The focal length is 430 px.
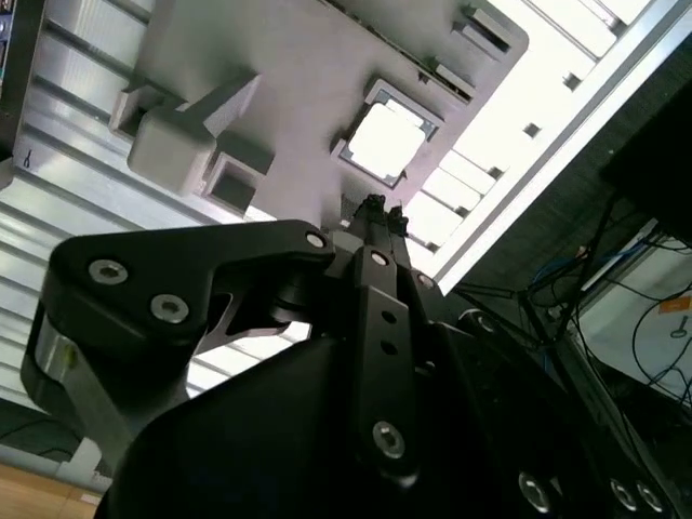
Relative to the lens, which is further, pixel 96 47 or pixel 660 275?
pixel 660 275

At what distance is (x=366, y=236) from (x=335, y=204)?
19.8cm

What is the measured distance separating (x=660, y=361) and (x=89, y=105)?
5.564 ft

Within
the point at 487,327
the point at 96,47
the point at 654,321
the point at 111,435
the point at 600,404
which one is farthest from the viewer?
the point at 654,321

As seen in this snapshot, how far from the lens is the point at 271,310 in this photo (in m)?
0.113

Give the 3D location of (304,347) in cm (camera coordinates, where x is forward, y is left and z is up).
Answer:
(8.4, 0.8, -1.8)

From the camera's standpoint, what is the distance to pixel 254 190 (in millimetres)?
335

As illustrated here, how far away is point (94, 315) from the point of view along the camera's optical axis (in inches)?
2.66

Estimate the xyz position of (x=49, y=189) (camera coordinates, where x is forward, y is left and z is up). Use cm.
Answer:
(34.8, 24.2, 5.6)

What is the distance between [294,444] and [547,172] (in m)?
0.327

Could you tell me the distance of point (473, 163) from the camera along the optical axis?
33.0cm

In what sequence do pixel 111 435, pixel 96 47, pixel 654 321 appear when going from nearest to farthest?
pixel 111 435 < pixel 96 47 < pixel 654 321

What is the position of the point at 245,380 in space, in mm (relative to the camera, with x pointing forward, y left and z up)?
(71, 16, -20)

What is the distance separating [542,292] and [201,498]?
1.459 meters

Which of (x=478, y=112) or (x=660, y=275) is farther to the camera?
(x=660, y=275)

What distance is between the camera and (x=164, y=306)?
73 mm

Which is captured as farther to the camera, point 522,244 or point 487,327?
point 522,244

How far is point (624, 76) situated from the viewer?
293 millimetres

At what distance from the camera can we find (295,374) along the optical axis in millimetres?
76

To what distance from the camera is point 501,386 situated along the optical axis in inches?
3.50

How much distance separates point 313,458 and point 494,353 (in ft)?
0.181

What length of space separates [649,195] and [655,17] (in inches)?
38.99

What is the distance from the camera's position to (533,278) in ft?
4.617
